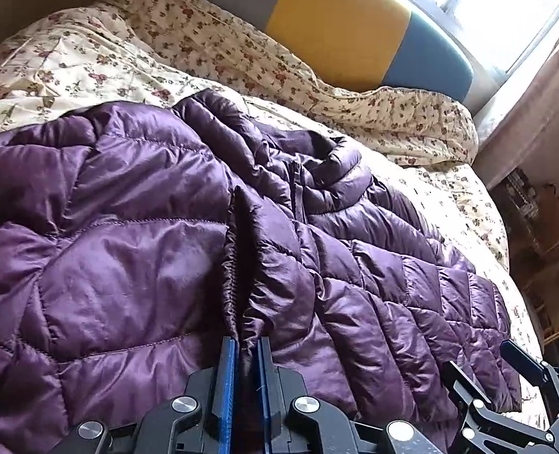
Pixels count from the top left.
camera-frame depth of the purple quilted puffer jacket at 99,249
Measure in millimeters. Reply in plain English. From the viewpoint of this photo, the purple quilted puffer jacket at 99,249 is 115mm away.
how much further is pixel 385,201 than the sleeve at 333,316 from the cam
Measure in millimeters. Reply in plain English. The additional distance from the camera to pixel 385,201, beyond the sleeve at 333,316, is 132mm.
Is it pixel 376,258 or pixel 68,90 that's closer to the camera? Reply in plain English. Between pixel 376,258 and pixel 68,90, the one that comes first in depth is pixel 376,258.
